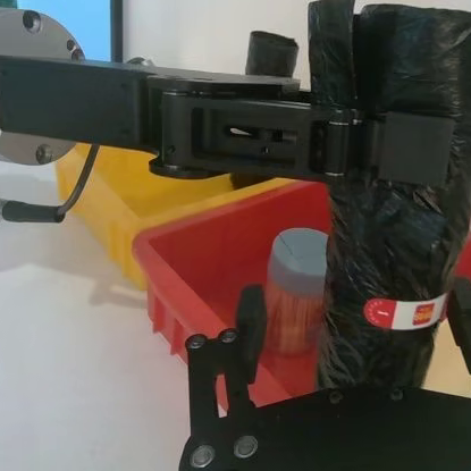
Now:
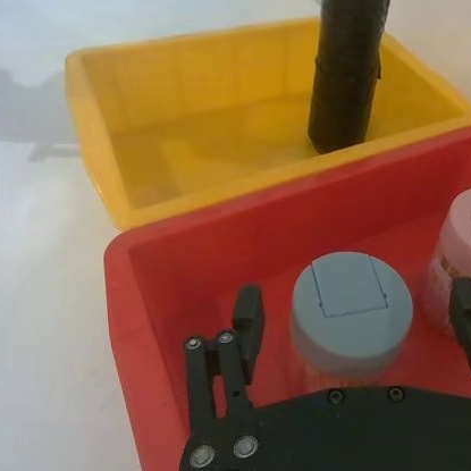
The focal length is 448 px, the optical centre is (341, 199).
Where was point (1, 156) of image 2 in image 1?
out of view
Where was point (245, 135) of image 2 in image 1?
[180, 184]
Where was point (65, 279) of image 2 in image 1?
[61, 294]
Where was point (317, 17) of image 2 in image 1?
hidden
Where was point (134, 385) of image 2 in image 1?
[189, 312]
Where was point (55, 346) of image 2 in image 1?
[68, 340]
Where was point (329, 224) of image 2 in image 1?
[271, 231]
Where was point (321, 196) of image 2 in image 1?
[268, 209]
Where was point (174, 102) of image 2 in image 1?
[118, 160]
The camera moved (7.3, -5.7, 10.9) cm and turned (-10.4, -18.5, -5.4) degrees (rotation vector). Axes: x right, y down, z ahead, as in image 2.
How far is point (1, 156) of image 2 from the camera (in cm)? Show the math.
Same point in image 1: out of view, so can't triangulate
Depth ≈ 32.6 cm
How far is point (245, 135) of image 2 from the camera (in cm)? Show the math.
Same point in image 1: (180, 184)
Lens distortion: small
Corrected for the turn = (180, 184) rotated by (10.4, 18.5, 5.4) degrees = (335, 96)
Shift in x = 335 - 245 = 90 px
Pixels from centre = 335 - 341 = -6 px
Depth = (focal length · move right - pixels from centre · move ahead) / shift = (448 · 7.3 - (-6) · 10.9) / 90 = (3270.4 - (-65.4)) / 90 = 3335.8 / 90 = 37.1 cm
